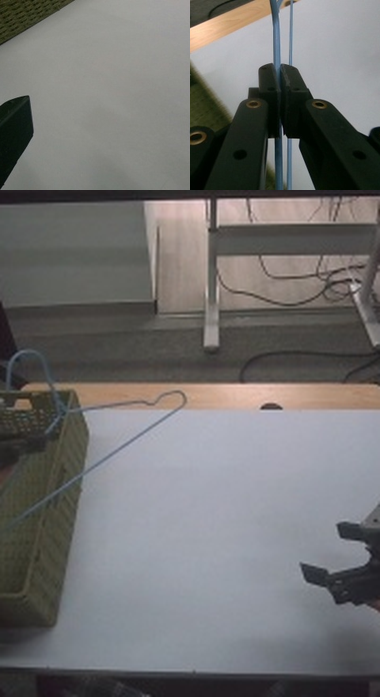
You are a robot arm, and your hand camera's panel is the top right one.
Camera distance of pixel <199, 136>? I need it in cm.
Around 6.3 cm

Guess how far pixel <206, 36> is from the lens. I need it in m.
Around 0.426 m

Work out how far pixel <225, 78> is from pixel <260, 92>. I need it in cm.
Around 29.2 cm

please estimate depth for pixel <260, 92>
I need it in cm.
Around 8.8 cm

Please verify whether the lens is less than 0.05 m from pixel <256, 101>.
No

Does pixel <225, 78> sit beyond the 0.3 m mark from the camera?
Yes

